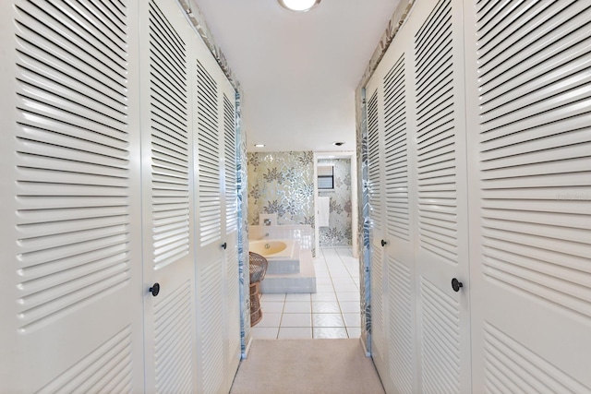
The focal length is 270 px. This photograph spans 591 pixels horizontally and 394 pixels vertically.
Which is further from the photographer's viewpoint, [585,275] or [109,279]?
[109,279]

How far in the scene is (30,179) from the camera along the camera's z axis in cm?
49

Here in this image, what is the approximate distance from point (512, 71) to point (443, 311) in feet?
2.70

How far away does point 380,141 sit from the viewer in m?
1.73

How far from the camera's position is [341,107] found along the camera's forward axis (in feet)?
8.97

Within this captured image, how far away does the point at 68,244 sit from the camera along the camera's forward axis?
583mm

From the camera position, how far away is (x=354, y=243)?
5.56 m

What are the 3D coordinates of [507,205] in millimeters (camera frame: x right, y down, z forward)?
(540, 21, 677)

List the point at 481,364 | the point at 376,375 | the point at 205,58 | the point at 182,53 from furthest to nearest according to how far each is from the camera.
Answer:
1. the point at 376,375
2. the point at 205,58
3. the point at 182,53
4. the point at 481,364

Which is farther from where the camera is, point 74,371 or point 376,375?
point 376,375

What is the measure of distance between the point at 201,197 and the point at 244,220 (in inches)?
35.0

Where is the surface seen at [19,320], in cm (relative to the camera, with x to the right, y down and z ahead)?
(-49, 22, 47)

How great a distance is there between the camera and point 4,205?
0.45 m

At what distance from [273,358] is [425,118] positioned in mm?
2092

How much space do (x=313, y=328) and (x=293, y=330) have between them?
8.1 inches

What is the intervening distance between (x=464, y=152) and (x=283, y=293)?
3.19m

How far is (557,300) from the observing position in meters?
0.55

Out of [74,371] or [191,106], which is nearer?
[74,371]

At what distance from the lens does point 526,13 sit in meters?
0.61

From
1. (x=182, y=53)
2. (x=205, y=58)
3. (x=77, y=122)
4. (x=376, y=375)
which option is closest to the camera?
(x=77, y=122)

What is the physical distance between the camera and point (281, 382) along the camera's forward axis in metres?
1.91

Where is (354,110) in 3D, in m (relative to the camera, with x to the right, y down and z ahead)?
(0.62, -0.92, 2.82)

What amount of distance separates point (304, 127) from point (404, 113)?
2.29 m
